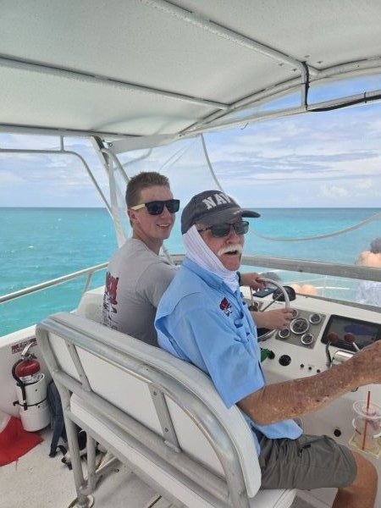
depth order the navy blue baseball cap near [212, 210] vs the chrome control lever near [328, 352] - farther - the chrome control lever
the chrome control lever near [328, 352] width - 0.04 m
the padded bench seat near [153, 416] depth - 1.25 m
range the chrome control lever near [328, 352] to the navy blue baseball cap near [212, 210] - 0.69 m
